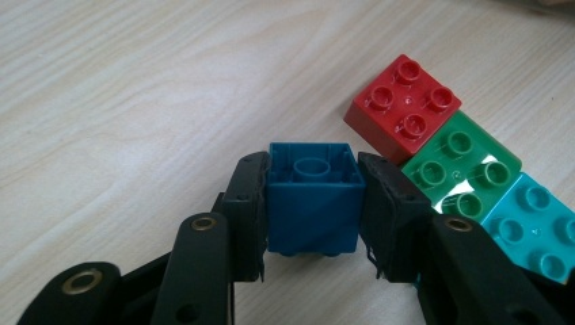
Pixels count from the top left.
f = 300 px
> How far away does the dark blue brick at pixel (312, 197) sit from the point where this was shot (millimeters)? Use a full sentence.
The depth of the dark blue brick at pixel (312, 197) is 84 millimeters.
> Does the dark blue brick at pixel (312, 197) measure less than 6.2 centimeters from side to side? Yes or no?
Yes
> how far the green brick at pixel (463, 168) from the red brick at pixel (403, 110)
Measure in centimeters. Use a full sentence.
Between the green brick at pixel (463, 168) and the red brick at pixel (403, 110), the distance is 3.0 centimeters.
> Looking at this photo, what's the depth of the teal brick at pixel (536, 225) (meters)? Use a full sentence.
From where the picture was taken, the teal brick at pixel (536, 225) is about 0.102 meters away.
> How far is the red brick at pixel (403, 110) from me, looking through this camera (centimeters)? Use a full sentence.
The distance from the camera to the red brick at pixel (403, 110) is 11.4 centimeters.
